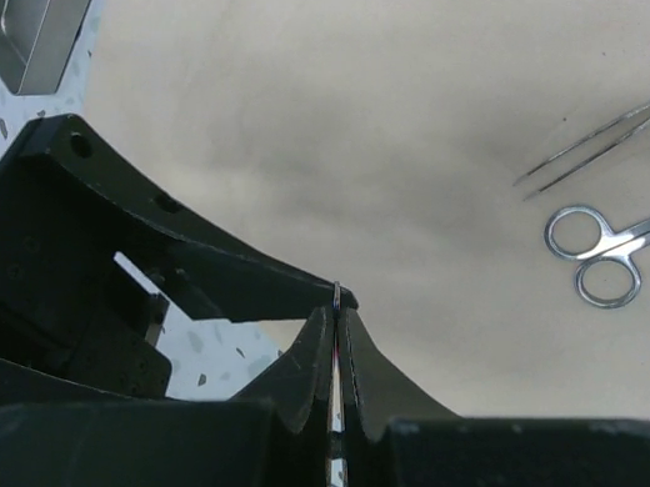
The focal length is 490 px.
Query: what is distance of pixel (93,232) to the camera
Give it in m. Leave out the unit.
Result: 0.173
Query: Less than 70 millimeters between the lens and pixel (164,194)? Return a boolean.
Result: false
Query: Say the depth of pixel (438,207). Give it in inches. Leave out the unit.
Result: 10.4
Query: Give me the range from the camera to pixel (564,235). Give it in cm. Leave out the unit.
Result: 23.3
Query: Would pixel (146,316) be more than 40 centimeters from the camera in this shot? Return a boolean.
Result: false
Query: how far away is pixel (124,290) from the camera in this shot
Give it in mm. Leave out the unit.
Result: 202
